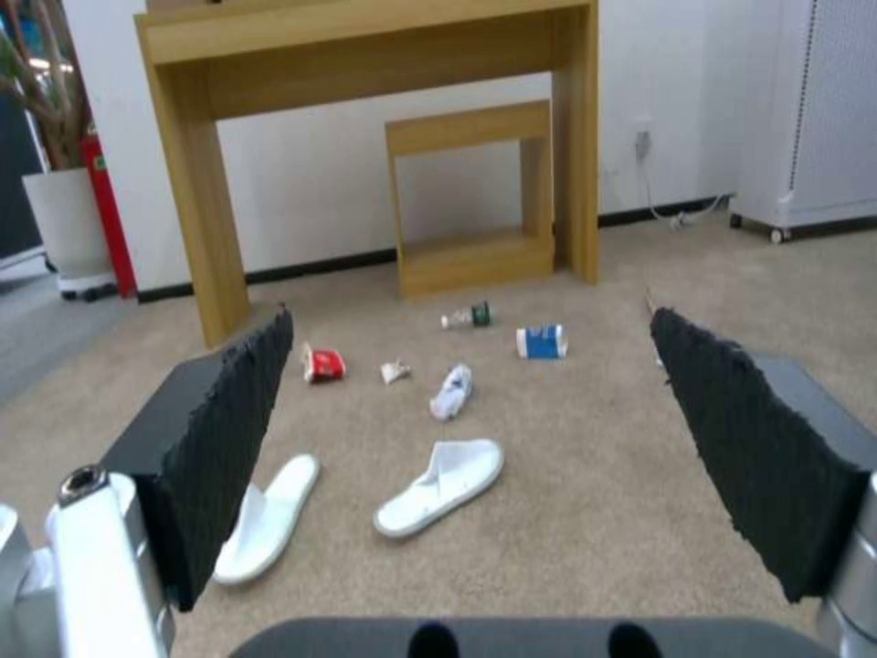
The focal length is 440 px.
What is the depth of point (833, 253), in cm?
149.1
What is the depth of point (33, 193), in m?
2.017
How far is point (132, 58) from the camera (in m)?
1.777
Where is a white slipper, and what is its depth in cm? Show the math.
Position in the image: (464, 467)
Opposite edges: (374, 519), (497, 444)
Size in pixels = sqrt((497 - 374)**2 + (519 - 444)**2) = 144 px
Real size ~ 24.8 cm
Depth = focal length * real size / size in pixels = 440 * 24.8 / 144 = 75.8 cm
